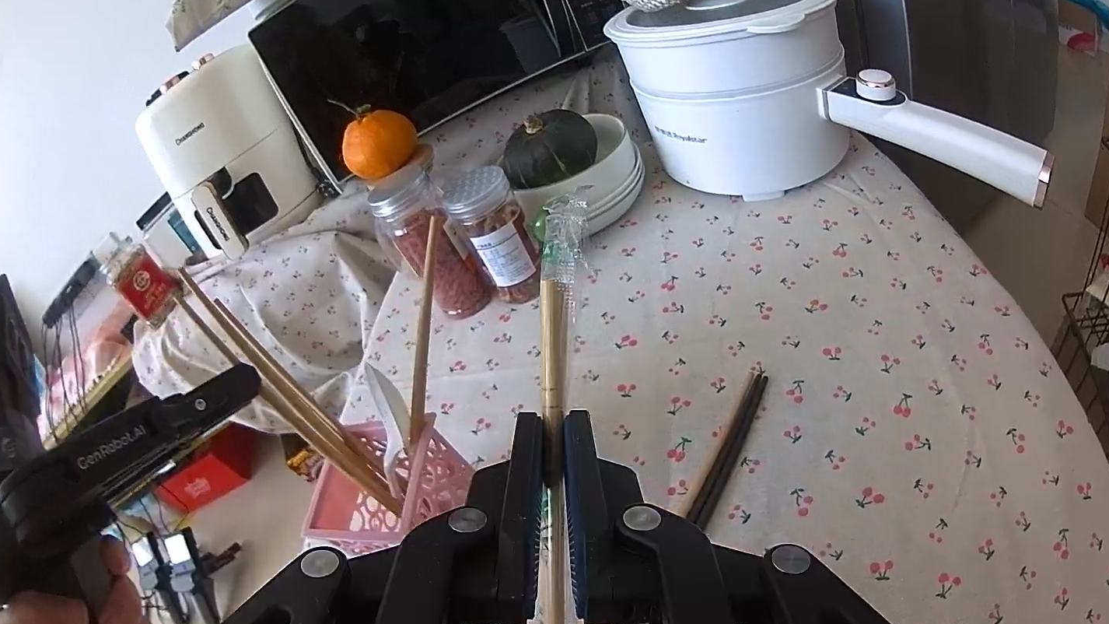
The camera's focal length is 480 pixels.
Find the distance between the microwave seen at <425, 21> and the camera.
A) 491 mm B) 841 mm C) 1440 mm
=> A
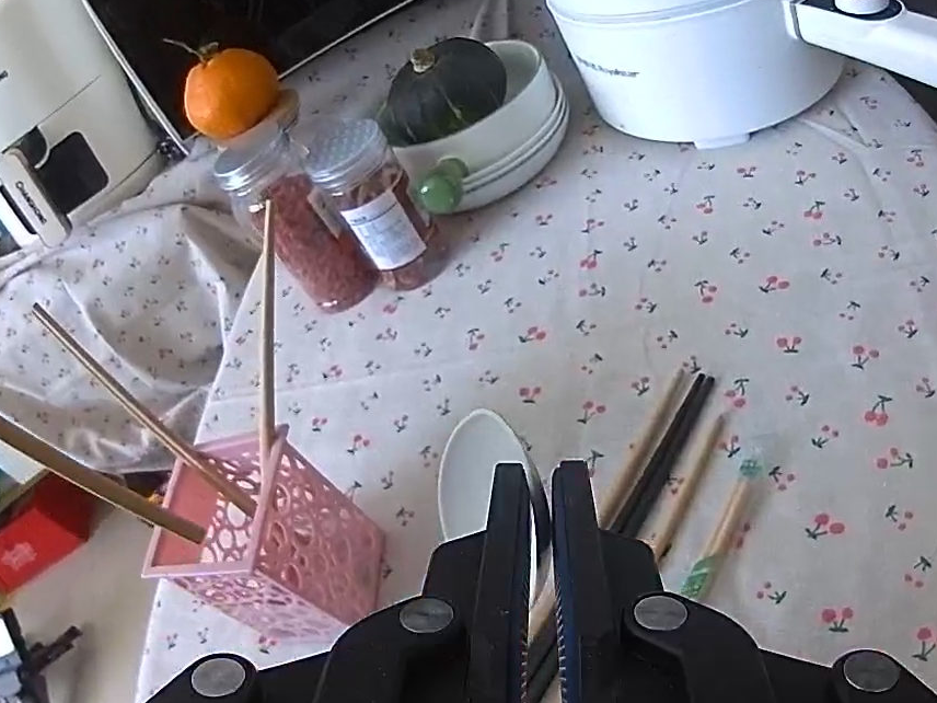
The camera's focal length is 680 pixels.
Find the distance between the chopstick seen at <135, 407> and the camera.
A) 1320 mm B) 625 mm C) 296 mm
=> C
